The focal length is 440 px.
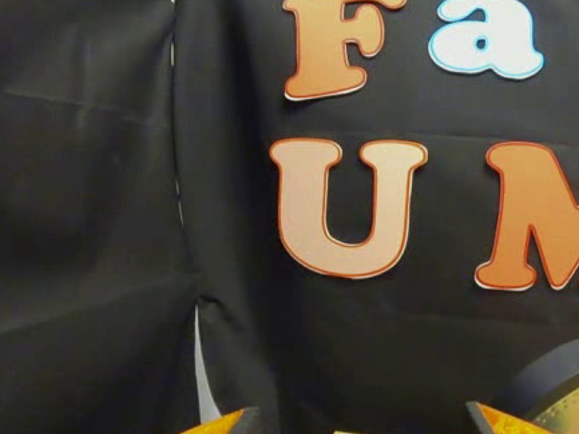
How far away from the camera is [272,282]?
0.987 metres

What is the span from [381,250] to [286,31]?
58.7 centimetres

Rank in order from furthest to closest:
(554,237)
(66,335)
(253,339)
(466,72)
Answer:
1. (253,339)
2. (466,72)
3. (554,237)
4. (66,335)

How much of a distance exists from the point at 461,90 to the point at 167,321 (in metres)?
0.816

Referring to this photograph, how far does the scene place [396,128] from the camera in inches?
31.21

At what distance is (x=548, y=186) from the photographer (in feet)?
2.220

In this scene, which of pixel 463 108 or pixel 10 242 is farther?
pixel 463 108

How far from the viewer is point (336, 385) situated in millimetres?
925

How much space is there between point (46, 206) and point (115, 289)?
23.0 cm

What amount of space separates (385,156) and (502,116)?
0.244 metres

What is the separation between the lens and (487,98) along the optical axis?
2.386 ft

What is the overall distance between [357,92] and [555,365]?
697 millimetres

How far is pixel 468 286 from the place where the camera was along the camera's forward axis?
2.466ft

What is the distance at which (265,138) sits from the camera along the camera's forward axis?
923 millimetres

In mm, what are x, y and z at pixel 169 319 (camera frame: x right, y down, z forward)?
(-270, 252, 892)

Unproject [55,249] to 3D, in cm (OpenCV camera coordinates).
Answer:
(-38.5, 5.4, 62.3)

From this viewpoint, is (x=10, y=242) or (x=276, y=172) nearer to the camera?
(x=10, y=242)

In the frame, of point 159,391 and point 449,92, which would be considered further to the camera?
point 159,391

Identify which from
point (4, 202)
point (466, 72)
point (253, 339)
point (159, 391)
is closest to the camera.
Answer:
point (4, 202)

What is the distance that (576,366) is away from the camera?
0.262 metres

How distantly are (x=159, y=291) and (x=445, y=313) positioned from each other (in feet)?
1.936

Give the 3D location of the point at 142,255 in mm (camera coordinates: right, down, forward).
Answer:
(-305, 87, 843)

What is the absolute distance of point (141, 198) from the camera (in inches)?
33.72
